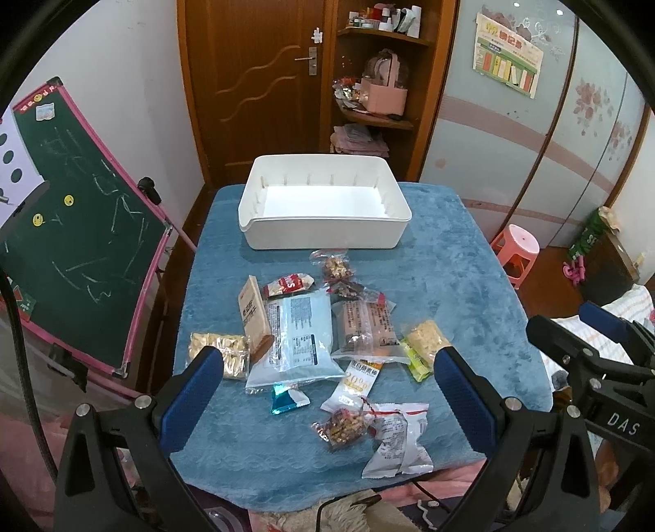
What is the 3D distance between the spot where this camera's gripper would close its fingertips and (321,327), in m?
0.21

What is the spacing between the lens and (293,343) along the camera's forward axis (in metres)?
0.33

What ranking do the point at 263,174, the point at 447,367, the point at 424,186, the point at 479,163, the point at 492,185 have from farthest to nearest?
the point at 492,185 → the point at 479,163 → the point at 424,186 → the point at 263,174 → the point at 447,367

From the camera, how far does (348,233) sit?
44.6 centimetres

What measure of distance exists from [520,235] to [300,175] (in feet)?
4.39

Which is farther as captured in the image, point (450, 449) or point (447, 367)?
point (450, 449)

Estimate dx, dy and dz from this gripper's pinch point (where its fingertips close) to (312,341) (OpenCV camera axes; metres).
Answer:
(-0.017, 0.049, 0.192)

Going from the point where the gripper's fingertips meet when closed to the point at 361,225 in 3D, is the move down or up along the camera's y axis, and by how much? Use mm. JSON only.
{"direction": "up", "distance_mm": 125}

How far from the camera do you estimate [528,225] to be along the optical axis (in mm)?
1333

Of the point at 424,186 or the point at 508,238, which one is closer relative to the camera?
the point at 424,186

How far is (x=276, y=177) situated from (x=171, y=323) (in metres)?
0.93

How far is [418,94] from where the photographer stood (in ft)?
2.59

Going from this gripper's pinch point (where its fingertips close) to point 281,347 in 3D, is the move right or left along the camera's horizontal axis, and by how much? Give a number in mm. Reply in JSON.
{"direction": "left", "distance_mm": 57}

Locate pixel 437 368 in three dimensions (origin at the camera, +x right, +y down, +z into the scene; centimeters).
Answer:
(5.2, 4.3, 10.5)

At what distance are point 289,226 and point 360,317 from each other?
196mm

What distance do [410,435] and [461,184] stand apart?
1241 mm

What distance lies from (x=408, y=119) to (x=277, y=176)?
75.7 centimetres

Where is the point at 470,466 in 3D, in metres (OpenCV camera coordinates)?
(0.215, 0.280, 0.246)

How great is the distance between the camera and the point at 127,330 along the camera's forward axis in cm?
48.0

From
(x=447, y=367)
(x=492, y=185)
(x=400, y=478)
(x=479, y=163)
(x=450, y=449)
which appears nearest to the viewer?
(x=447, y=367)

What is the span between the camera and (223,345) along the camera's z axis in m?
0.33

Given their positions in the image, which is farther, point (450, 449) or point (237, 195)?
point (237, 195)

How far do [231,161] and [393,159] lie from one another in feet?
3.65

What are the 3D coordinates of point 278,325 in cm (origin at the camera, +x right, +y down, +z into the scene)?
(-6.5, 6.6, 34.3)

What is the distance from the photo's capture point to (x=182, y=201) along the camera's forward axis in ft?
4.34

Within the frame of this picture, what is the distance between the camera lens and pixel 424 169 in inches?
40.82

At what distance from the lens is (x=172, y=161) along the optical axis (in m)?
1.13
